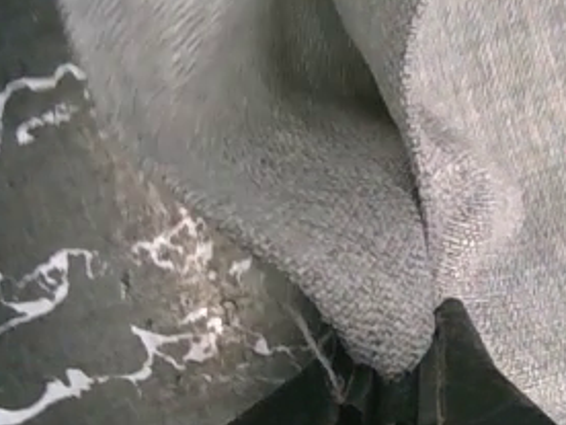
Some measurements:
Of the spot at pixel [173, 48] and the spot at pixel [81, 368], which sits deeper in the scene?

spot at pixel [81, 368]

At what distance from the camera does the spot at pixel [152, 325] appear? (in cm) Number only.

20.3

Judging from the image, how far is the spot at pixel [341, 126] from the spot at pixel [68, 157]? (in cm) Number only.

6.8

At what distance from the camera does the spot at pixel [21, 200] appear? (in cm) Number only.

20.1

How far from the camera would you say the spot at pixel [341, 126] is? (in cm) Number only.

15.8

